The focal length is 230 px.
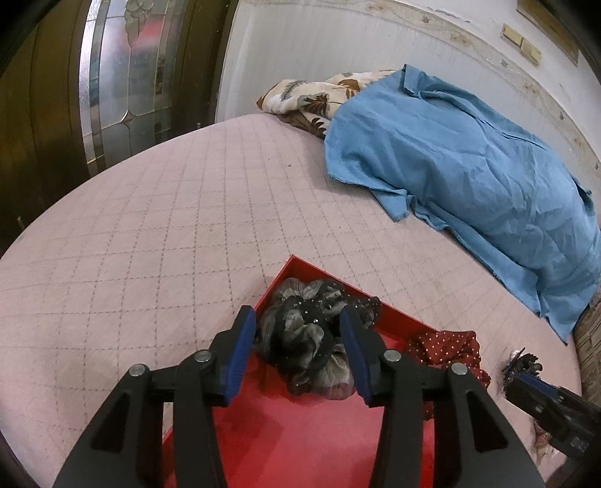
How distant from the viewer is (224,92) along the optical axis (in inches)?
30.56

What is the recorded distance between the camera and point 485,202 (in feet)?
1.18

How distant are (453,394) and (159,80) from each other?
93.2cm

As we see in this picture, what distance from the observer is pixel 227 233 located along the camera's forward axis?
0.834ft

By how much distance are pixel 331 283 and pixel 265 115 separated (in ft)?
1.92

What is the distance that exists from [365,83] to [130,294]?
68.3cm

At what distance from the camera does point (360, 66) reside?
0.58 m

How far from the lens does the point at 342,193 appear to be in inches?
15.14

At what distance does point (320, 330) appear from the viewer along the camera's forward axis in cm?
14.5

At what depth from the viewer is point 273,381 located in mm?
152

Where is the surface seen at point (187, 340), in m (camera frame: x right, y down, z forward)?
(-0.089, 0.071, 0.159)

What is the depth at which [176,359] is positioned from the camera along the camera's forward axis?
0.14 metres

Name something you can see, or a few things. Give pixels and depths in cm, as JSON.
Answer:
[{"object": "blue cloth", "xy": [470, 180], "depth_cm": 36.0}, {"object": "red dotted scrunchie", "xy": [450, 348], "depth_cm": 15.8}, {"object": "grey-black scrunchie", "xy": [304, 334], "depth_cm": 13.9}, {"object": "floral pillow", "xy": [311, 95], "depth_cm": 48.6}, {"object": "red tray", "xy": [284, 431], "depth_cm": 12.6}]

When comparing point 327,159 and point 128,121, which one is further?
point 128,121

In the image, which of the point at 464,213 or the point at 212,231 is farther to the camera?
the point at 464,213

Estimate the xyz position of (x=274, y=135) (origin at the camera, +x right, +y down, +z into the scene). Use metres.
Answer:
(-0.058, -0.269, 0.484)

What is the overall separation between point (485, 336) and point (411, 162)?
346mm

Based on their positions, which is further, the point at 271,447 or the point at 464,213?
the point at 464,213
